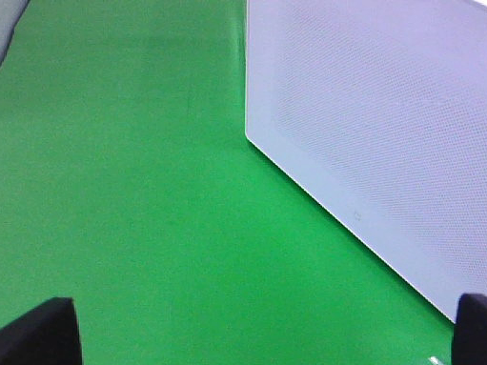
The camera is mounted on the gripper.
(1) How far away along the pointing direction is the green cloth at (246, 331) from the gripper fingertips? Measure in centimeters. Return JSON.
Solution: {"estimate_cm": 21}
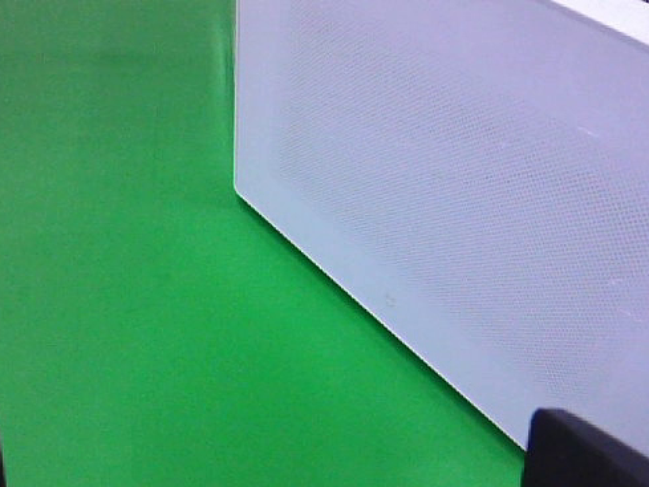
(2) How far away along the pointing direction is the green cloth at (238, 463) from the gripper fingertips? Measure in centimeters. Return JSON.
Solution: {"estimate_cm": 21}
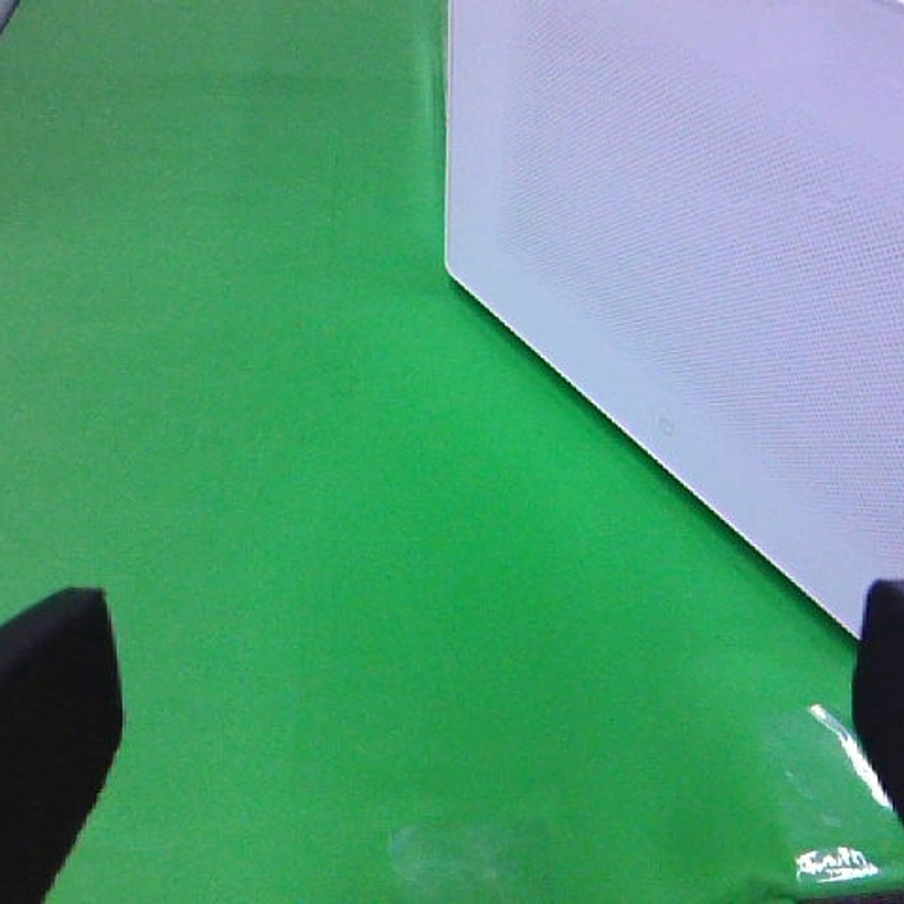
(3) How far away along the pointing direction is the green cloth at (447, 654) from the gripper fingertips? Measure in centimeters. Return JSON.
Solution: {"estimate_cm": 21}
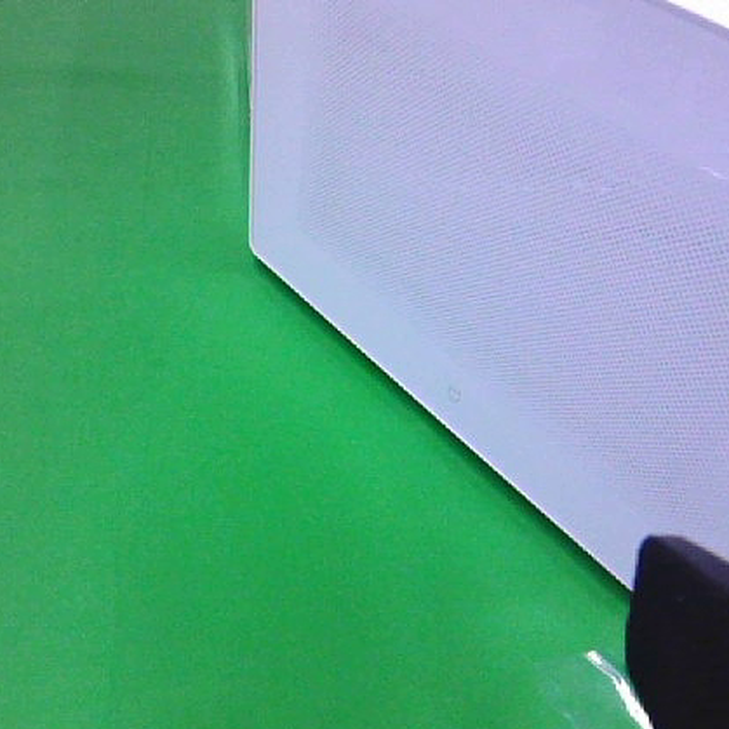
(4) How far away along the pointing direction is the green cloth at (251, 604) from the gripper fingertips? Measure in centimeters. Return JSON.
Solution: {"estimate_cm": 21}
